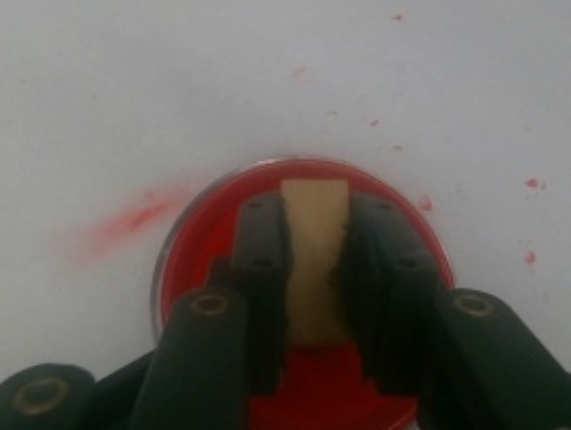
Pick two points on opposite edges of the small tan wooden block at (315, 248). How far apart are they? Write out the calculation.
True size ~ 3.5 cm
Edges: (315, 181), (317, 344)
Apparent size = sqrt((317 - 315)**2 + (344 - 181)**2) = 163 px
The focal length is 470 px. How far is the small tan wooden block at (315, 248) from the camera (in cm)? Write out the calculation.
Distance = focal length * true size / apparent size = 470 * 3.5 / 163 = 10.1 cm
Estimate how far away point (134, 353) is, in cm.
12.4
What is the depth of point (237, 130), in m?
0.148
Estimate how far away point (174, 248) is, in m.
0.118
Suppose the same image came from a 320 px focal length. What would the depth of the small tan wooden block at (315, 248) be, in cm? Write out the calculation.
Distance = focal length * true size / apparent size = 320 * 3.5 / 163 = 6.9 cm
